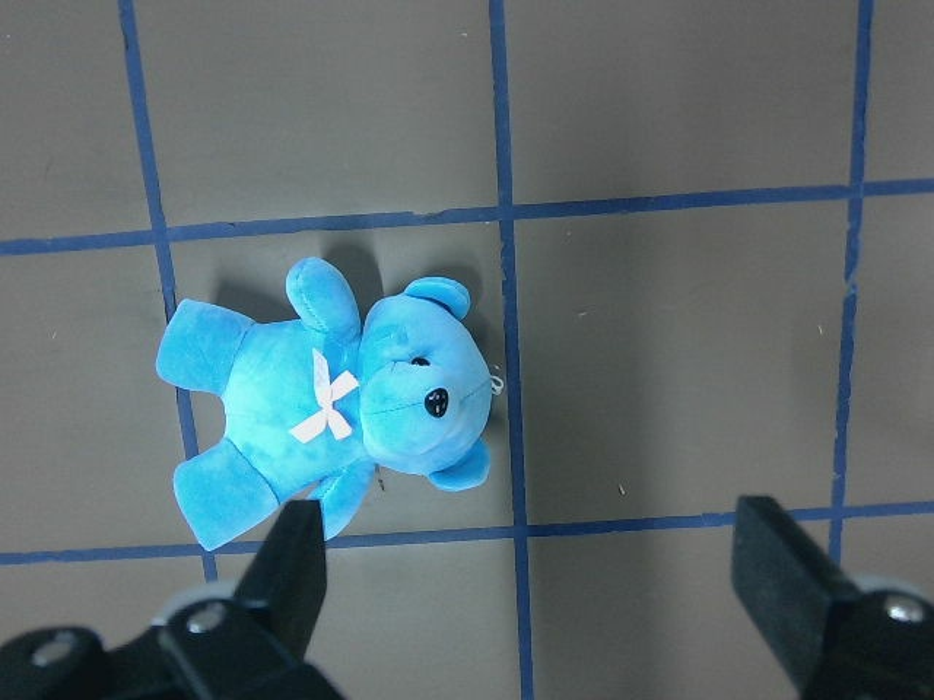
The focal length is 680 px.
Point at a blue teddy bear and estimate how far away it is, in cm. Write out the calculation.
Position in the image: (329, 400)
Endpoints: (306, 258), (346, 524)
Apparent span = √((346 − 306)² + (524 − 258)²) = 269 px
True span ≈ 17.0 cm
Distance = focal length × true span ÷ apparent span = 680 × 17.0 ÷ 269 = 43.0 cm
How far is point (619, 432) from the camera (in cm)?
48.5
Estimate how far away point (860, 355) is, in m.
0.478
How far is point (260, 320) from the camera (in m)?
0.471
